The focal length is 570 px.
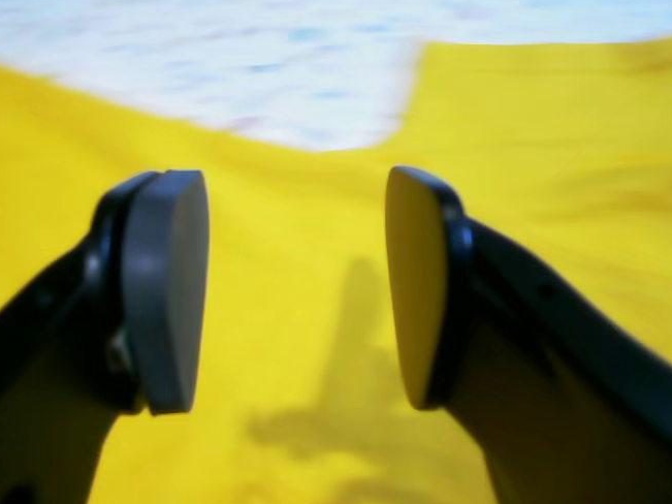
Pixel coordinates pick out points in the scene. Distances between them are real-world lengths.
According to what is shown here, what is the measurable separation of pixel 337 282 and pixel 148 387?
22.1cm

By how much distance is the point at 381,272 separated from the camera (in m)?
0.313

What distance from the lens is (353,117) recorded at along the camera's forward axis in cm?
34.8

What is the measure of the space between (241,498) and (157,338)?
0.693 feet

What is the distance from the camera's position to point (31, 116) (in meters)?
0.340

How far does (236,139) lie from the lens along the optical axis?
338mm

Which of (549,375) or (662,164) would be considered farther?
(662,164)

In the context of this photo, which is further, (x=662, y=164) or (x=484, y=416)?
(x=662, y=164)

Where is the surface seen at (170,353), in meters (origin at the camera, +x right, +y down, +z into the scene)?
(-0.026, 0.016, 0.088)

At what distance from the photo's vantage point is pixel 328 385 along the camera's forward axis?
0.291m

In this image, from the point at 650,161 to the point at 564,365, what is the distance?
0.329 m

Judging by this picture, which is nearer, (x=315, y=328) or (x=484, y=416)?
(x=484, y=416)

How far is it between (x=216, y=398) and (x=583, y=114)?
274 mm

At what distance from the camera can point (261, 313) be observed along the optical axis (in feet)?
0.989

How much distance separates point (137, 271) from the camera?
0.082 metres

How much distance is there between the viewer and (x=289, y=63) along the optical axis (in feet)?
1.182

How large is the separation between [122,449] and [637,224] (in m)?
0.302

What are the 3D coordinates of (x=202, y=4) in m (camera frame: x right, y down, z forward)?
(-0.093, -0.172, 0.377)

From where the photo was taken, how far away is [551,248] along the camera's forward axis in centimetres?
32.5

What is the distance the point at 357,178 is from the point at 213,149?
0.089 m

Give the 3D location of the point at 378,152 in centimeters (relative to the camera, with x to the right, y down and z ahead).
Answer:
(2.4, -6.0, 33.9)
